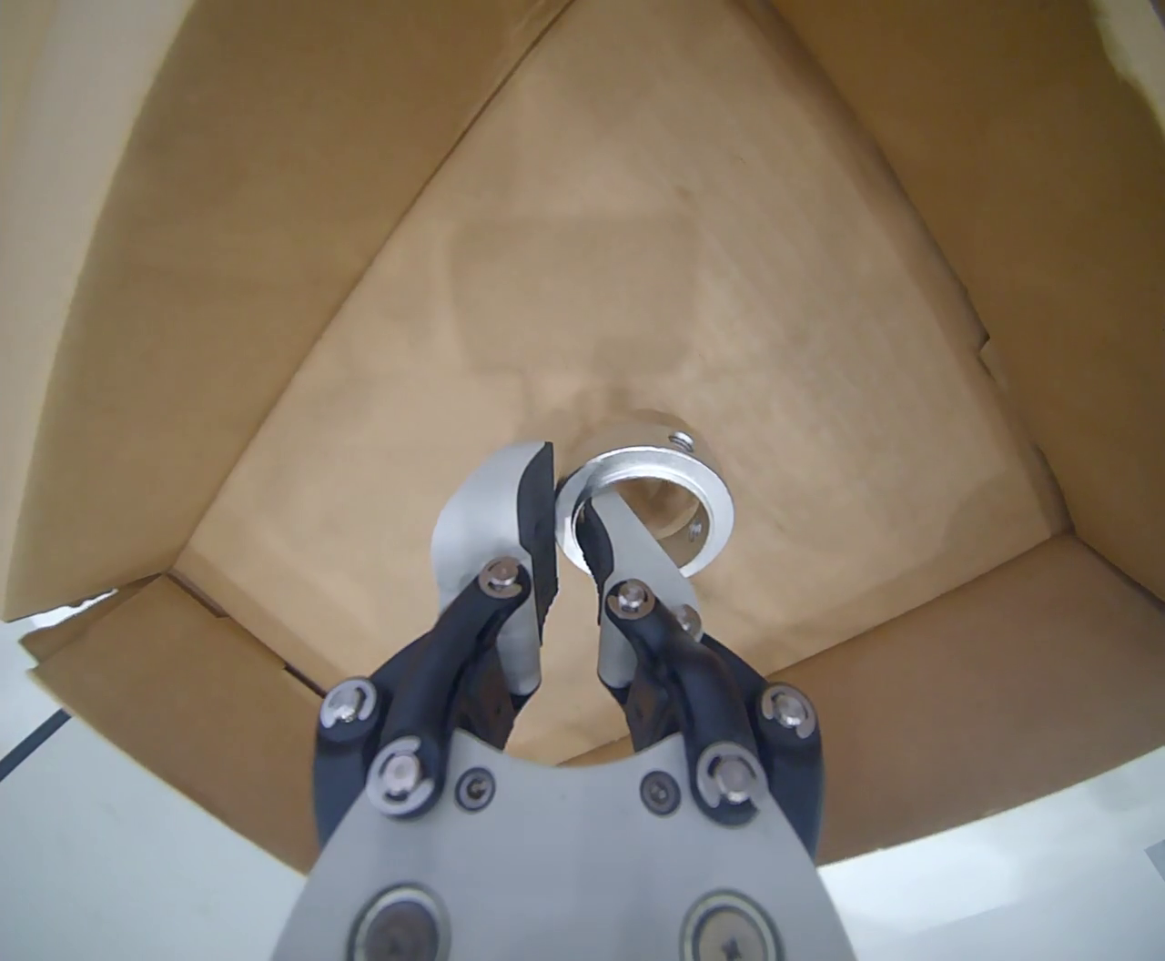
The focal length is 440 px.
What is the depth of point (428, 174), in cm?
11.3
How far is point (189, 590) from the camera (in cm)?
20.5
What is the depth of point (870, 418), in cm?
12.2
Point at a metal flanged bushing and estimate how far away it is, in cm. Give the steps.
Position in the image: (653, 459)
Edges: (560, 488), (731, 498)
Size in pixels = sqrt((731 - 560)^2 + (498 - 488)^2) = 171 px
Physical size: about 4.6 cm
Distance from the camera = focal length * physical size / size in pixels = 440 * 4.6 / 171 = 11.8 cm
